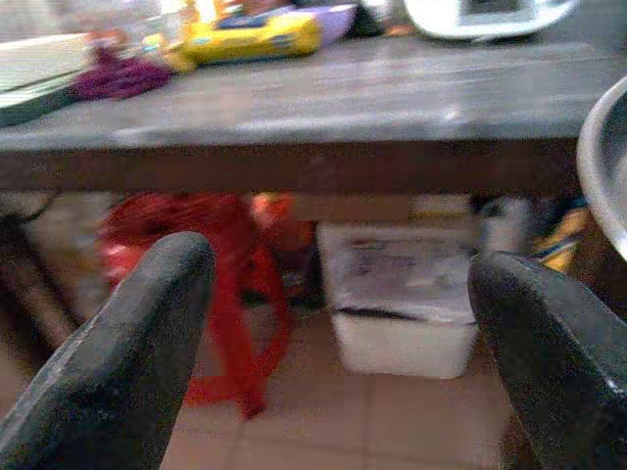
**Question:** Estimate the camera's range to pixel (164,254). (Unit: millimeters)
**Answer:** 85 mm from the camera.

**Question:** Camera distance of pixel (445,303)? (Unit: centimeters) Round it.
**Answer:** Close to 79 cm.

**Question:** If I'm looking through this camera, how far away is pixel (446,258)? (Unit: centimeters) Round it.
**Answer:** Depth: 86 cm.

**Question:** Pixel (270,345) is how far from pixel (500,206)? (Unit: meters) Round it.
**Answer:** Straight line: 0.62 m.

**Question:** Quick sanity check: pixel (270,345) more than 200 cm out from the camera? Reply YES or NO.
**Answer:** NO

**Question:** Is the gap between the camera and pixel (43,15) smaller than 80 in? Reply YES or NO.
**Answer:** YES

